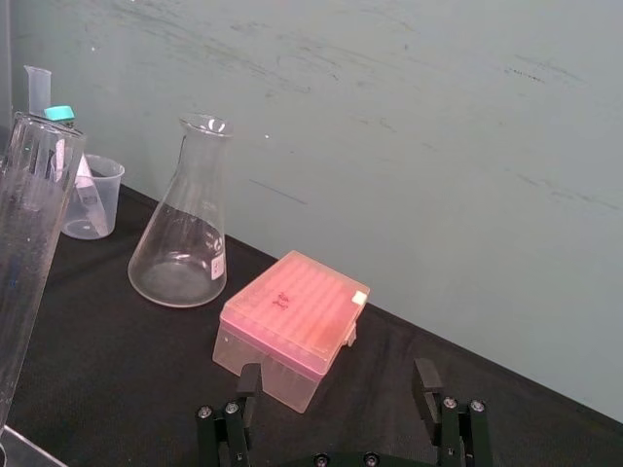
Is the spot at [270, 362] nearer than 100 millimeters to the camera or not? No
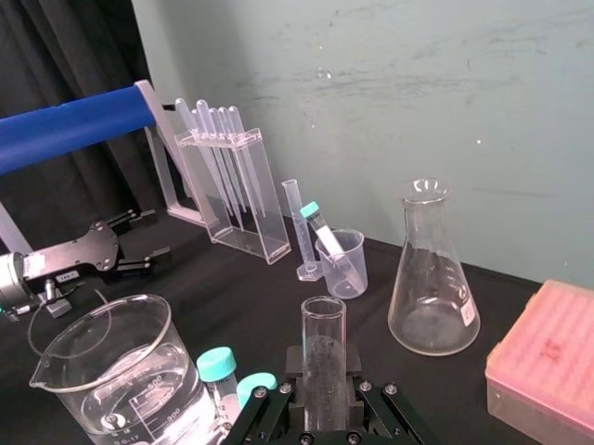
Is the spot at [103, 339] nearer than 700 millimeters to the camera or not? Yes
